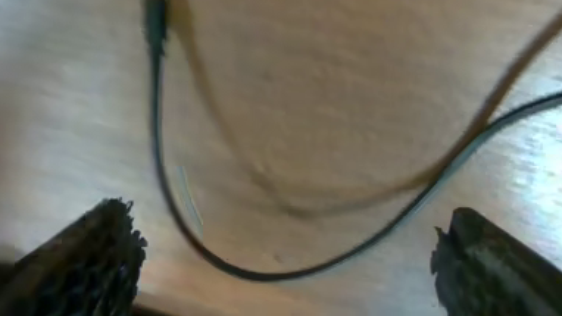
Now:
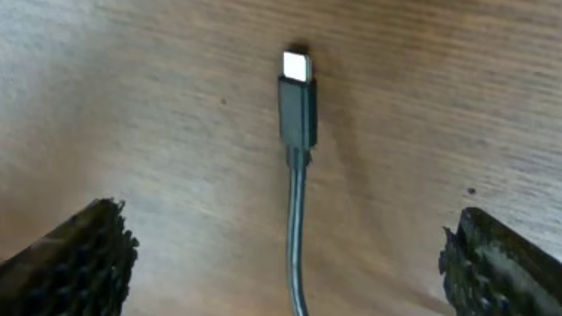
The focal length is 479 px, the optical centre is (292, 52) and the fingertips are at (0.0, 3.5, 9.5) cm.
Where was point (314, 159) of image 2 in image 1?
[166, 53]
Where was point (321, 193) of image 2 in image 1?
[174, 88]
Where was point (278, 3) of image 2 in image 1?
out of view
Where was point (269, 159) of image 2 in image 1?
[141, 66]
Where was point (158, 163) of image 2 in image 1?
[63, 82]
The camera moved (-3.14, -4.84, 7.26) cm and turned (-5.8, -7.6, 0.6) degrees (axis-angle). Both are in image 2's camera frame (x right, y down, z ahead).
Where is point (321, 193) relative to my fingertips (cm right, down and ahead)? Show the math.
Match in image 1: (174, 88)
Lens distortion: small
With the camera's turn undone = (174, 88) rotated by (5.8, 7.6, -0.6) degrees = (240, 40)
Shift in y = 40 - 193 = -153 px
Pixels from centre = 40 - 52 = -12 px
Depth = (focal length × move down - pixels from centre × move ahead) / shift = (479 × (-4.84) - (-12) × 7.26) / (-153) = (-2318.36 - (-87.12)) / (-153) = -2231.24 / (-153) = 14.6 cm
Right of the camera = (x - centre x) × depth / focal length = (321 - 292) × 14.6 / 479 = 0.9 cm
Down from the camera = (y - centre y) × depth / focal length = (193 - 52) × 14.6 / 479 = 4.3 cm
Offset = (right, down, depth) - fingertips = (0.9, 4.3, 14.6) - (0.0, 3.5, 9.5) = (0.9, 0.8, 5.1) cm
Between the fingers? no
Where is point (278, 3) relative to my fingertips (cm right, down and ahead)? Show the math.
Match in image 1: out of view, so can't triangulate
Depth ≈ 11.7 cm
Right of the camera = (x - centre x) × depth / focal length = (278 - 292) × 11.7 / 479 = -0.3 cm
Down from the camera = (y - centre y) × depth / focal length = (3 - 52) × 11.7 / 479 = -1.2 cm
Offset = (right, down, depth) - fingertips = (-0.3, -1.2, 11.7) - (0.0, 3.5, 9.5) = (-0.3, -4.7, 2.2) cm
Between the fingers? no
